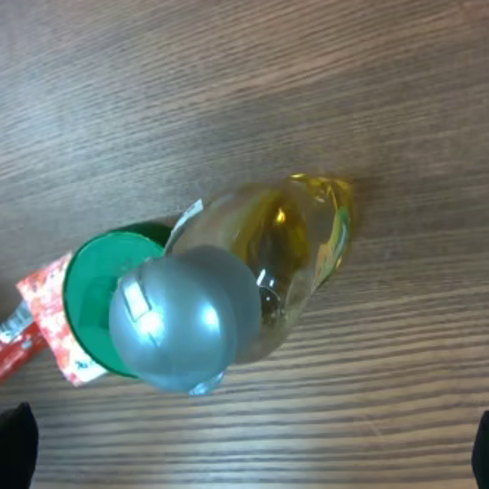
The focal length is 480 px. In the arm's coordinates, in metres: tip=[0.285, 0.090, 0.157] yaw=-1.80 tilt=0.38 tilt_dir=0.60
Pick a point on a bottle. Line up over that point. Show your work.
Bottle: at (208, 304)
Spot straight below the gripper: (346, 270)
Gap right in the image ≈ -0.013 m
Gap up in the image ≈ 0.024 m (measured in the arm's xy plane; from this camera angle, the point appears below the landing spot)
Image right, in the arm's axes = (cos(yaw), sin(yaw)) = (cos(-1.80), sin(-1.80)) = (-0.227, -0.974)
Image up, in the arm's axes = (-sin(yaw), cos(yaw)) = (0.974, -0.227)
Move = gap right × image right + gap up × image up = -0.013 × (-0.227, -0.974) + 0.024 × (0.974, -0.227) = (0.026, 0.007) m
Goal = tip + move = (0.285, 0.090) + (0.026, 0.007) = (0.311, 0.097) m
Length of the move = √(0.026² + 0.007²) = 0.027 m
Lined up already (within 0.02 m)? 0.027 ≥ 0.02, so no
